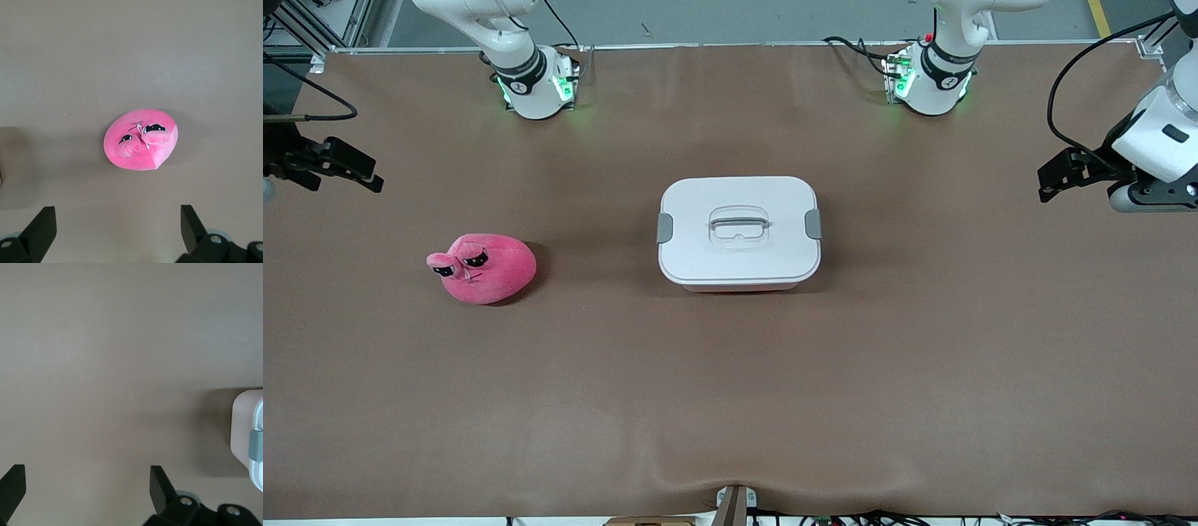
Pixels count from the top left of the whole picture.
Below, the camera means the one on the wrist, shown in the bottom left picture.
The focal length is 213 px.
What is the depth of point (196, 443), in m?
0.591
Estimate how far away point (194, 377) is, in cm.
56.5
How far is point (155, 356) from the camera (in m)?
0.563
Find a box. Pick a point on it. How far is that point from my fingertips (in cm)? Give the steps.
Where the fingertips would meet: at (87, 477), depth ~ 16.4 cm
Box: at (256, 443), depth ~ 42.7 cm
Ahead = object depth - fingertip depth = 42.7 - 16.4 = 26.3 cm
Right of the fingertips ~ 32.5 cm
Down from the fingertips ~ 3.4 cm
Total distance = sqrt(ahead**2 + right**2 + down**2) = sqrt(26.3**2 + 32.5**2 + 3.4**2) = 41.9 cm
